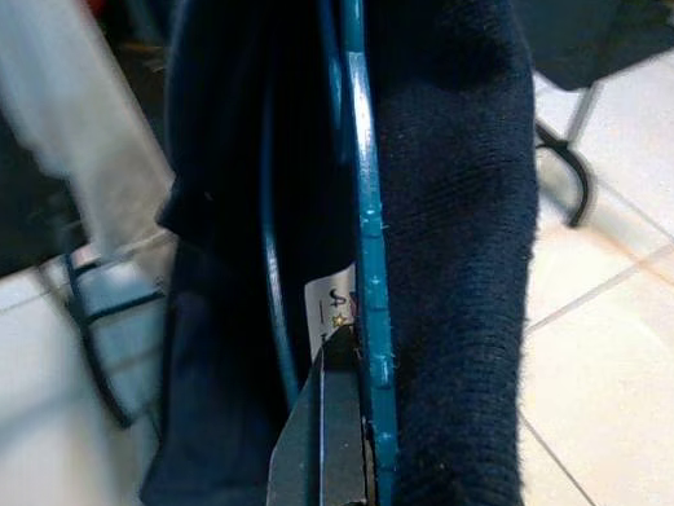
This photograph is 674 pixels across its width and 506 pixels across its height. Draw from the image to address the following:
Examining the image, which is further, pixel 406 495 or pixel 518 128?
pixel 518 128

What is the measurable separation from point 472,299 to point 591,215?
1334 mm

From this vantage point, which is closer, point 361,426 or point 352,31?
point 361,426

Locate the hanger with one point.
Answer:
(361, 262)

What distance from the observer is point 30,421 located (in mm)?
861

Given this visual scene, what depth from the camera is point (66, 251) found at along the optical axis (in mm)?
1079

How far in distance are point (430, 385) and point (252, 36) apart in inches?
4.00

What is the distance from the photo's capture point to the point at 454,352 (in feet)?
0.221

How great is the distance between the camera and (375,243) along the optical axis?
8.0cm

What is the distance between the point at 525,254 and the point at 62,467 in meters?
0.935

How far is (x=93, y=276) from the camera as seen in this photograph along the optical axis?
3.472 feet

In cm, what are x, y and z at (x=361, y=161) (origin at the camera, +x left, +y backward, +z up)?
(-0.4, -8.8, 1.5)

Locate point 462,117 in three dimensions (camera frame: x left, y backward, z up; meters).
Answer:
(-0.022, -0.095, 0.024)

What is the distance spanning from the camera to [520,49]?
0.328ft

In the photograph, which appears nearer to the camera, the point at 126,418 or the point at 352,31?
the point at 352,31

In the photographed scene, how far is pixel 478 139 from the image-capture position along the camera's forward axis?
91 mm

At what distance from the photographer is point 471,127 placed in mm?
93

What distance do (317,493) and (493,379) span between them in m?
0.026
